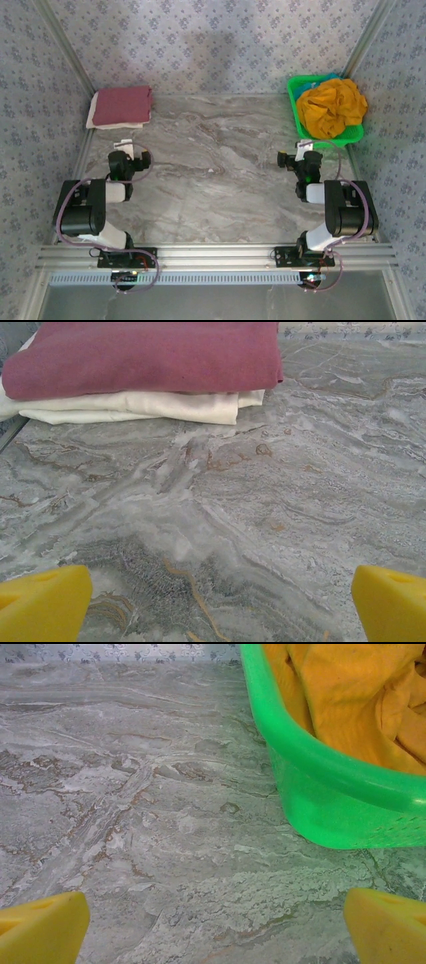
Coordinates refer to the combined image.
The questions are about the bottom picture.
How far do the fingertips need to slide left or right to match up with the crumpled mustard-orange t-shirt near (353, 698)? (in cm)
11.1 cm right.
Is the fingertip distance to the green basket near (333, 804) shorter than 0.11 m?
yes
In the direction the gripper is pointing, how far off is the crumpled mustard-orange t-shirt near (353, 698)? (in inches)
Roughly 6.0 in.
